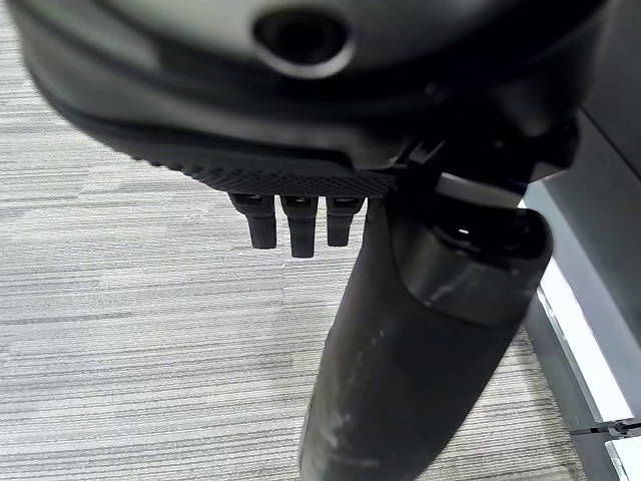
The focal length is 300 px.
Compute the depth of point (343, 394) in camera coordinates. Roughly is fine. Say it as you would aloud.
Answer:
four inches
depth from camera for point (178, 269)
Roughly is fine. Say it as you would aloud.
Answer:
twenty-five inches
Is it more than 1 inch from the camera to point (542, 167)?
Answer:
yes
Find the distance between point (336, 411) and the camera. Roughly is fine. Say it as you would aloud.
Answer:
four inches
